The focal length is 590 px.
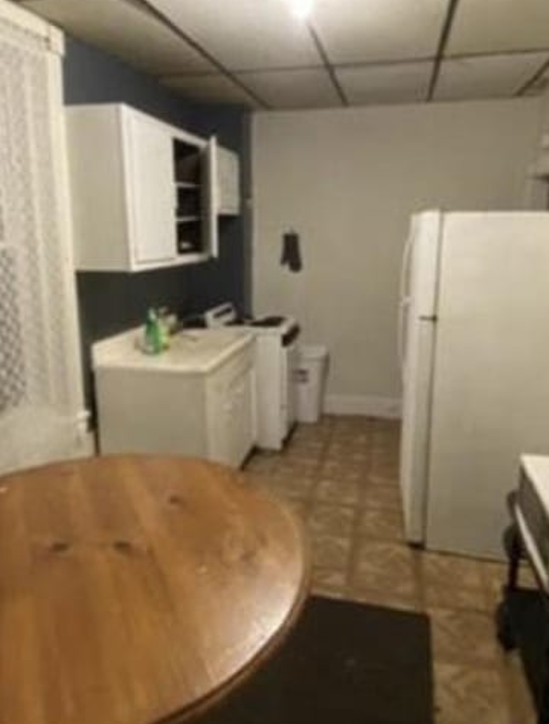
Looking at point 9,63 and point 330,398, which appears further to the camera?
point 330,398

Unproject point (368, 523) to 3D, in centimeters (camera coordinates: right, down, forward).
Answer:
(48, 83, 310)

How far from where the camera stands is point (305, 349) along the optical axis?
450 cm

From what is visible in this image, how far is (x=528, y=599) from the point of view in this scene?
7.17 ft

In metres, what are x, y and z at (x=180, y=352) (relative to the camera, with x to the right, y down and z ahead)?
(-0.51, -0.06, 3.18)

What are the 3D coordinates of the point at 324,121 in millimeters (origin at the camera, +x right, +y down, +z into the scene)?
(366, -1796, 4254)

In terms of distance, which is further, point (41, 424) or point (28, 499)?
point (41, 424)

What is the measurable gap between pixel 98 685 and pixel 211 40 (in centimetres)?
264

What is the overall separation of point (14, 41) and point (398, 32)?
5.24 feet

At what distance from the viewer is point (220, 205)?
394 centimetres

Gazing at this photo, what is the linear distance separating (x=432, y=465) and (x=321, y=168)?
252cm

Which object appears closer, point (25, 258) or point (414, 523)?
point (25, 258)

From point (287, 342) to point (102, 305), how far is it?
4.62 ft

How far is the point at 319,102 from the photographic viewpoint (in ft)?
13.2

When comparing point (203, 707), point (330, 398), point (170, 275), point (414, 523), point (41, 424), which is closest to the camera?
point (203, 707)

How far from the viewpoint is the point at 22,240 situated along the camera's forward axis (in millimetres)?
2237

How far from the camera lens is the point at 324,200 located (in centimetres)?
440

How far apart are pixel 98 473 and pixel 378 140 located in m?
3.53

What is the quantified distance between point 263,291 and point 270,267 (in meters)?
0.20

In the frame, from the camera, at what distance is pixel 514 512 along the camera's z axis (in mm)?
2144

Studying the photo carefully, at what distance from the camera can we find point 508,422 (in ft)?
8.68

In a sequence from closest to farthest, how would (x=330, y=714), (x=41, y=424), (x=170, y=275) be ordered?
(x=330, y=714) < (x=41, y=424) < (x=170, y=275)

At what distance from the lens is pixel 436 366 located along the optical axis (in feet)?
8.79
